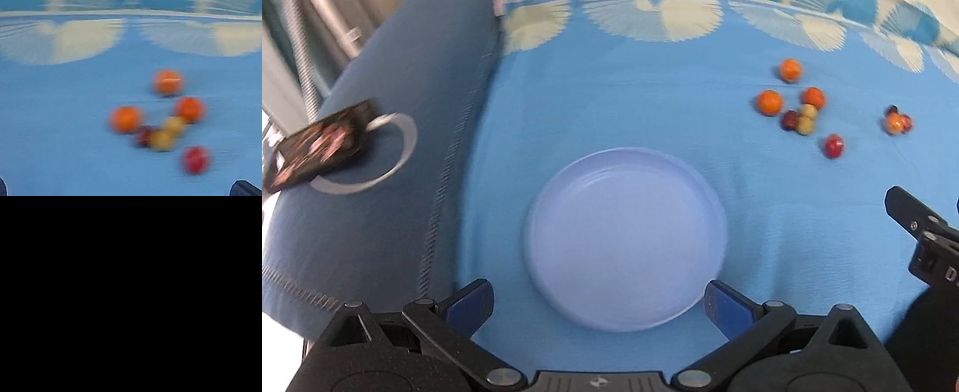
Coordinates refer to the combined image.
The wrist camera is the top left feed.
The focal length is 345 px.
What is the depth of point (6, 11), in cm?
67.5
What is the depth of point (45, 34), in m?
0.684
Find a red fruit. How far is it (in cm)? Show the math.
Pixel: (196, 159)
Edges: (195, 146), (195, 175)
Size in the image = 175 - 146 = 29 px
True size ~ 3.4 cm
Depth = focal length * true size / size in the image = 345 * 3.4 / 29 = 40.4 cm
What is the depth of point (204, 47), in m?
0.629
